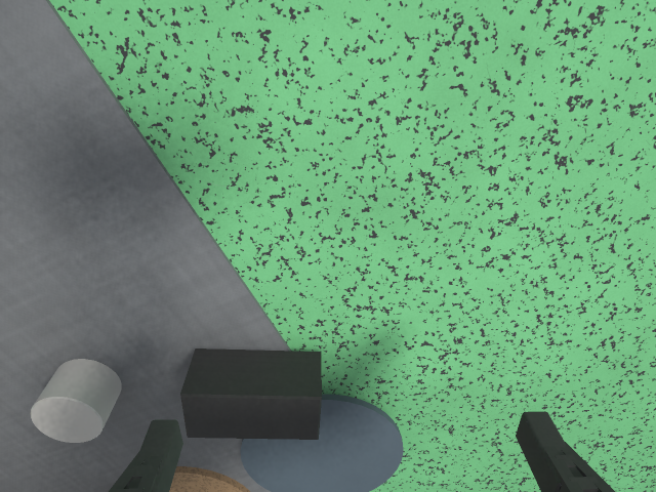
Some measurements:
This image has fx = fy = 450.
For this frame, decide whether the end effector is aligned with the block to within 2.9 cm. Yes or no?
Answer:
No.
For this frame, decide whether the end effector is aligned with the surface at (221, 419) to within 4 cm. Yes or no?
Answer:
No.
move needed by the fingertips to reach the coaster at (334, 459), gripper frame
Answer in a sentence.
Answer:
You'd move 0.1 cm left, 12.5 cm down and 7.9 cm forward.
